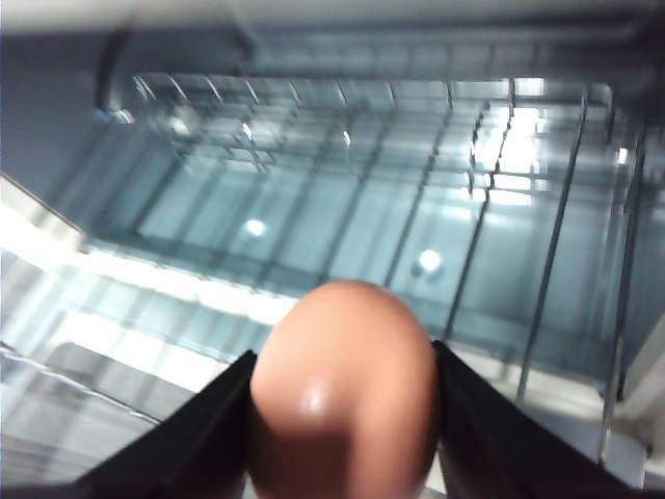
Q1. distance from camera to the egg near (344, 390)?
A1. The distance between the lens and the egg near (344, 390) is 88mm.

Q2. distance from camera to the point at (152, 187)?
A2. The distance between the lens and the point at (152, 187) is 301mm.

Q3. distance from camera to the point at (538, 188)?
A3. The distance between the lens and the point at (538, 188) is 235mm.

Q4. distance from camera to the point at (612, 229)?
A4. The distance between the lens and the point at (612, 229) is 214mm.

Q5. distance from camera to the point at (159, 136)?
A5. The distance between the lens and the point at (159, 136) is 301mm.

Q6. distance from camera to the point at (81, 76)?
A6. The distance between the lens and the point at (81, 76) is 253mm.

Q7. The point at (319, 236) — depth?
A7. Relative to the camera, the point at (319, 236) sits at a depth of 260mm.

